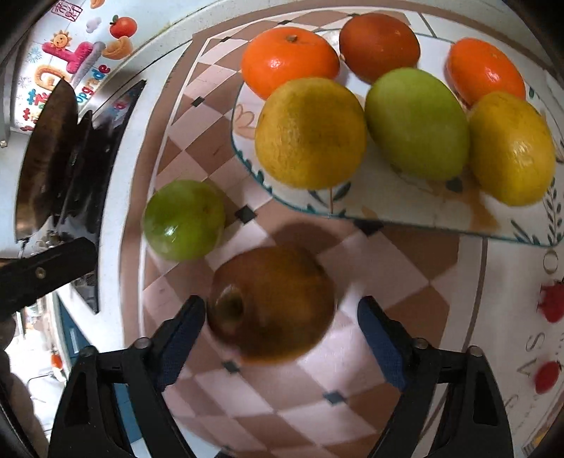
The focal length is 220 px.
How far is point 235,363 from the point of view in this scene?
0.149 m

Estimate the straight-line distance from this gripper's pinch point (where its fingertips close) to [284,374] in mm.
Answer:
61

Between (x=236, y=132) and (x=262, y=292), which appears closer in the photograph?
(x=262, y=292)

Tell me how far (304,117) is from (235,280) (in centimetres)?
7.3

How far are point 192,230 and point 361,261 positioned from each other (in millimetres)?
101

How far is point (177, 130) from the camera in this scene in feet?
0.635

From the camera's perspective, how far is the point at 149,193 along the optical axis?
0.200 metres

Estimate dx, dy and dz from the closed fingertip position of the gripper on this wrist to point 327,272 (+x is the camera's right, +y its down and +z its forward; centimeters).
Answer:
(2.8, -1.6, 0.2)

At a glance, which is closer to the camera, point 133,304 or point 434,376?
point 434,376

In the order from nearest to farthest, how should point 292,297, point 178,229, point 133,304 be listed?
point 292,297
point 178,229
point 133,304

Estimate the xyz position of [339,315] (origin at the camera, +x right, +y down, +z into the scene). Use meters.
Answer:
(0.037, 0.047, 0.126)

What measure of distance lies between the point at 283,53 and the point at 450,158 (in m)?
0.101

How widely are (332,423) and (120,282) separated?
10.71 inches

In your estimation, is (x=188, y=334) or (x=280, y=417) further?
(x=280, y=417)

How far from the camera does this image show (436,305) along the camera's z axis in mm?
105

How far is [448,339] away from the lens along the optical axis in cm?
9.8

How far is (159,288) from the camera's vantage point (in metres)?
0.183

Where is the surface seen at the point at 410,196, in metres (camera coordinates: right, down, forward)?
(0.072, -0.024, 0.104)

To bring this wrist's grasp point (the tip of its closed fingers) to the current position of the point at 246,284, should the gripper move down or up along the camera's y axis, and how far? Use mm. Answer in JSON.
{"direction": "up", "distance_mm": 18}

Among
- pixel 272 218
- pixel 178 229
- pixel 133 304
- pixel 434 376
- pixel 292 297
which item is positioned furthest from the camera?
pixel 133 304

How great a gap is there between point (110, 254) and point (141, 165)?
127mm

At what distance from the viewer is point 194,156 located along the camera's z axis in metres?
0.179

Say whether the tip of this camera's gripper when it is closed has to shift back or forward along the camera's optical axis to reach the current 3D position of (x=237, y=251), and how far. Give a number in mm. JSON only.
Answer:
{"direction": "forward", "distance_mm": 25}

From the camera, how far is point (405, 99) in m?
0.065

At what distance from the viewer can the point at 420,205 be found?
99mm

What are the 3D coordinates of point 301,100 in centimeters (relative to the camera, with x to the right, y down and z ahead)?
(0.9, -5.7, 7.6)

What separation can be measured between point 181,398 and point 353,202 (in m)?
0.247
